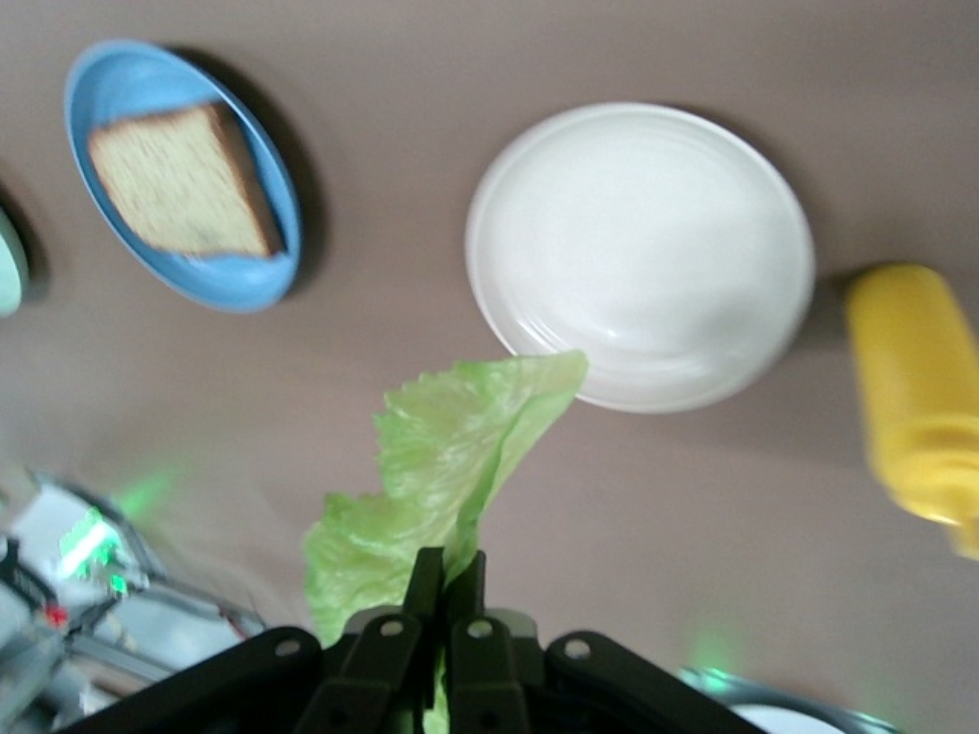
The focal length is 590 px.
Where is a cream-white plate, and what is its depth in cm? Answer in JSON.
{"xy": [644, 253], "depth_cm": 36.0}
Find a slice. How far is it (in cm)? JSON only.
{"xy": [181, 181], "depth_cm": 42.1}
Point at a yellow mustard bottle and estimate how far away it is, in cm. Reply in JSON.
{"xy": [915, 402], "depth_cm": 23.2}
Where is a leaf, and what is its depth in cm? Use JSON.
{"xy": [452, 457], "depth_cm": 15.6}
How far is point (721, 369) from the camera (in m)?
0.371
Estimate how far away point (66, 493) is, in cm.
92.5
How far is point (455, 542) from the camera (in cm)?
14.9
